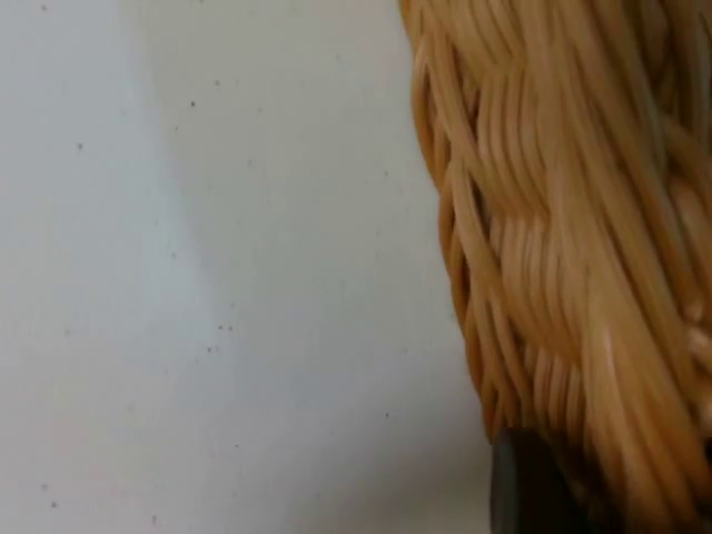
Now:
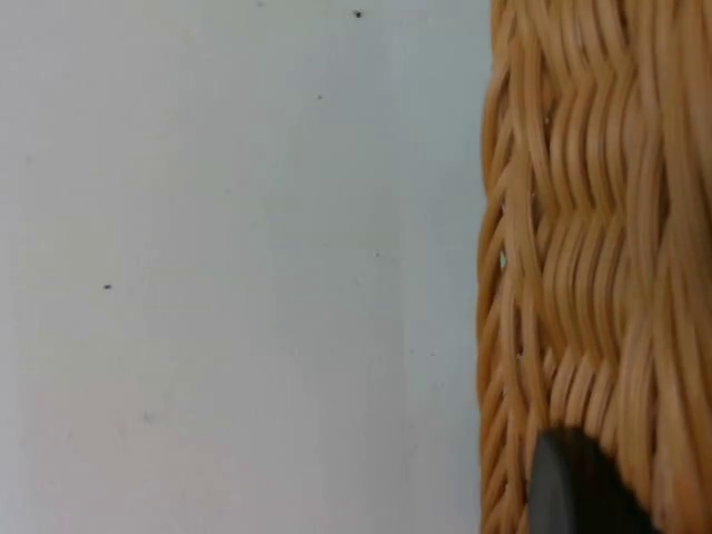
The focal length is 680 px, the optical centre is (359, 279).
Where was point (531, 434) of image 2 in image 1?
moved
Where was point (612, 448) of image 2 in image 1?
on the gripper
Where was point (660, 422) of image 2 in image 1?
moved
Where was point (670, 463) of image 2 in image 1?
on the gripper
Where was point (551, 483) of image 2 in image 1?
on the gripper
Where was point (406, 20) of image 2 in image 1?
out of view
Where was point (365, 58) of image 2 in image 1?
out of view
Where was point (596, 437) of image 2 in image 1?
on the gripper
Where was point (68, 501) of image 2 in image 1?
out of view
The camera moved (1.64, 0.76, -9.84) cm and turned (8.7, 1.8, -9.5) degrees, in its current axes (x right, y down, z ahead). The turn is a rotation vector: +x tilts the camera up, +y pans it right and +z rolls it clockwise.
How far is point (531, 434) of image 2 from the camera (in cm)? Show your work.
Match in image 1: it moved, so can't triangulate
Depth by eye: about 12.1 cm
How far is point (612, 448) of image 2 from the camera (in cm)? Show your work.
Match in image 1: it moves with the camera, so can't triangulate
Depth by eye: about 9.8 cm
